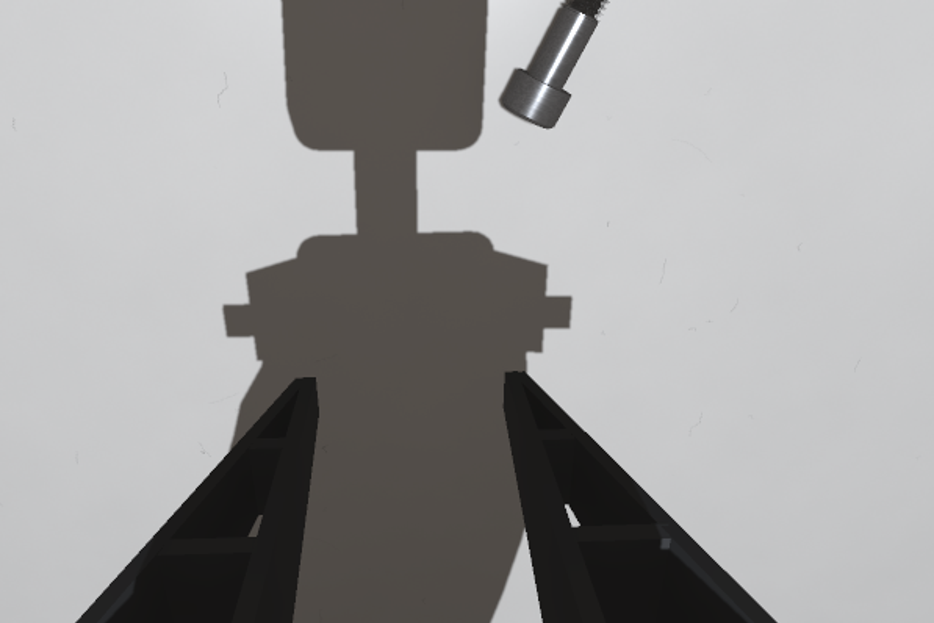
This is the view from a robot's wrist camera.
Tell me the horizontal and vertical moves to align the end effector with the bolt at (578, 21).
Right by 4.2 cm / up by 4.4 cm
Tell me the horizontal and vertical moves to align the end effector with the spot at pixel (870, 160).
Right by 13.2 cm / up by 0.5 cm
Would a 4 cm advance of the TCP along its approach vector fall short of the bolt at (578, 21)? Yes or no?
Yes
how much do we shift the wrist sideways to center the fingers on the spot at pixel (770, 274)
Right by 11.0 cm
